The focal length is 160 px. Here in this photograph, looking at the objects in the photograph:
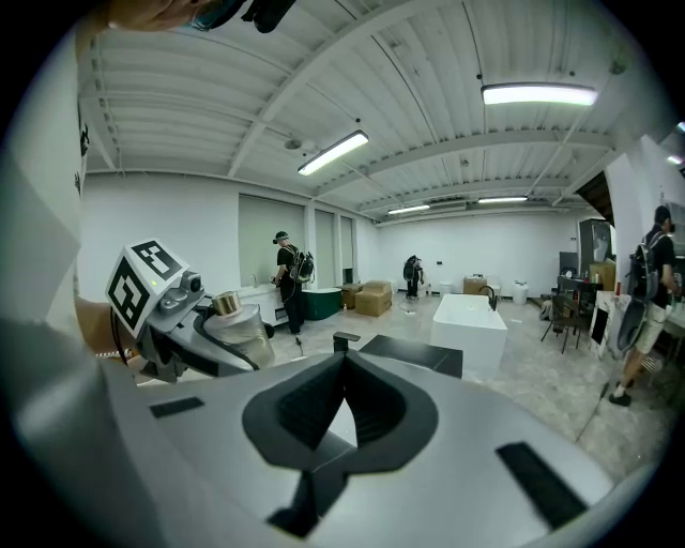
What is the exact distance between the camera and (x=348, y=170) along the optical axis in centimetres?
285.2

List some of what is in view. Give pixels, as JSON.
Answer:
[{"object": "bottle", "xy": [237, 325]}]

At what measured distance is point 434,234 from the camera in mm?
4965

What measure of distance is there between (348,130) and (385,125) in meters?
0.500

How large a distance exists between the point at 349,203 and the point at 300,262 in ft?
9.420

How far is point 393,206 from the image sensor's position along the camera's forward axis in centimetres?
430.5

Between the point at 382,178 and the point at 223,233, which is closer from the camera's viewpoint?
the point at 223,233

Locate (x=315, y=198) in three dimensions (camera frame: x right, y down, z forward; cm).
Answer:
(-73.0, -182.4, 365.0)

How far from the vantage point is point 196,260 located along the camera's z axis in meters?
2.104

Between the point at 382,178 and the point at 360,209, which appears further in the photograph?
the point at 360,209

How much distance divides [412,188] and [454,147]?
6.361 ft

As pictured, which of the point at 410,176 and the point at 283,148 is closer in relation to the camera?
the point at 283,148

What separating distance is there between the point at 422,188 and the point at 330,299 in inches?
139.99

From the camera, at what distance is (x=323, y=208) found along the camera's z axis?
4194 mm

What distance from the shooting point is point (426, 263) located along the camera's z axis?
17.255ft

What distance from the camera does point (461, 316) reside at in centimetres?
161.4

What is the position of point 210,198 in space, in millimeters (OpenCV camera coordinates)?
(-2351, -1320, 2179)

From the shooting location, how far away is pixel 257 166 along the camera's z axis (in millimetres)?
2350
